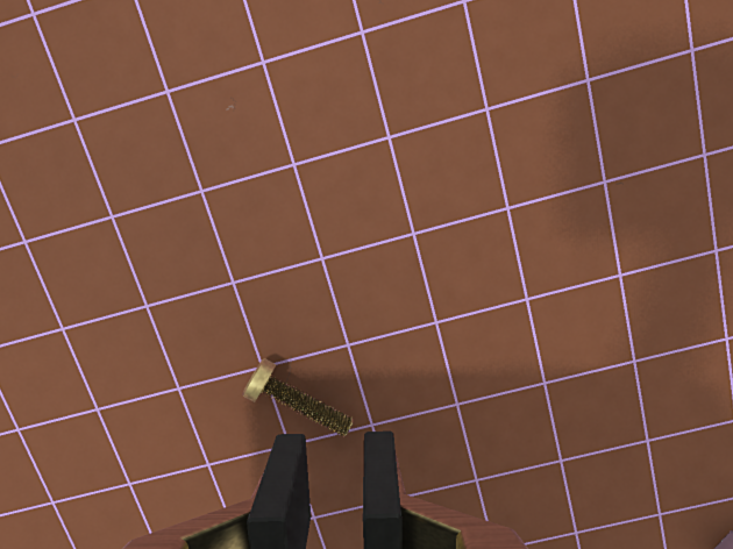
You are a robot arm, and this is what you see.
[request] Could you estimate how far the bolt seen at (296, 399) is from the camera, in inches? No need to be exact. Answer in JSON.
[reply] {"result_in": 5}
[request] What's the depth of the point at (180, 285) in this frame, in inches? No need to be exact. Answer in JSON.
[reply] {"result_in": 5}
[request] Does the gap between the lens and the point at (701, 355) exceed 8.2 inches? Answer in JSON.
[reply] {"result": false}
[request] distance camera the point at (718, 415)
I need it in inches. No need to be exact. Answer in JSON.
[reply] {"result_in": 5}
